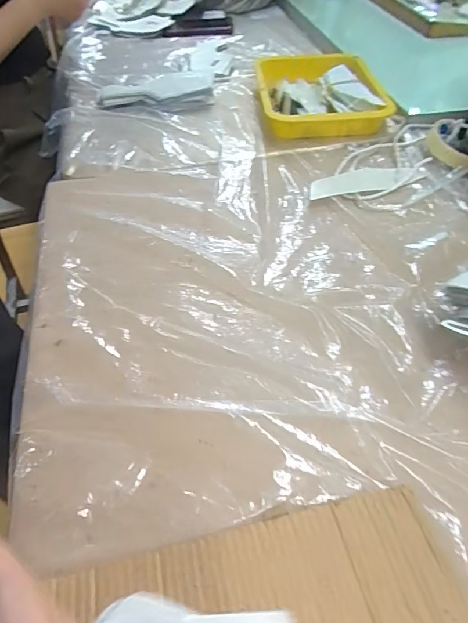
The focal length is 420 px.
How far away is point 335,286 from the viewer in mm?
453

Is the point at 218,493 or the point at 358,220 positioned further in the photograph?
the point at 358,220

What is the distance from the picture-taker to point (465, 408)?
13.92 inches

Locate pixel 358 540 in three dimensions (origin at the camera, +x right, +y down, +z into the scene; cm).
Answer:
(8.7, 16.0, 29.5)

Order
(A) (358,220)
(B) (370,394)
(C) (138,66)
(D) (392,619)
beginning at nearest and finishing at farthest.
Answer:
(D) (392,619) → (B) (370,394) → (A) (358,220) → (C) (138,66)

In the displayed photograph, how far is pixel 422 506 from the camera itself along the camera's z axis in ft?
1.001

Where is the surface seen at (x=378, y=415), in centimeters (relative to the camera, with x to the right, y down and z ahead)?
(12.0, 8.6, 35.4)

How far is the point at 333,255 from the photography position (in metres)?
0.488

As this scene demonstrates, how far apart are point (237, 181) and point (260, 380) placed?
12.50 inches

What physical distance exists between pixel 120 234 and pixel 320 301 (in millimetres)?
251

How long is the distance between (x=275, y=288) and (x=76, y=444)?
0.243m

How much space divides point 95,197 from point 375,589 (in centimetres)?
52.1

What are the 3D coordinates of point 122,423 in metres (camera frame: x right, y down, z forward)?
(-0.092, 0.093, 0.352)

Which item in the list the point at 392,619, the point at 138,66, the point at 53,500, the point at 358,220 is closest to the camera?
the point at 392,619

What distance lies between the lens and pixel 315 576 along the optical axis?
284 millimetres

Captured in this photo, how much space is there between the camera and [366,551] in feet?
0.956

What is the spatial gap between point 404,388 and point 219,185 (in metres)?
0.356

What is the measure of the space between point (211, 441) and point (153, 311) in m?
0.156

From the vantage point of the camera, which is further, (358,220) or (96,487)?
(358,220)

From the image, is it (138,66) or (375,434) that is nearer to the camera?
(375,434)

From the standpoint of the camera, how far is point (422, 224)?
51.1 centimetres

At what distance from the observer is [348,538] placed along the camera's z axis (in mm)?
297

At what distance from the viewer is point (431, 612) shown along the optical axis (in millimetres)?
267
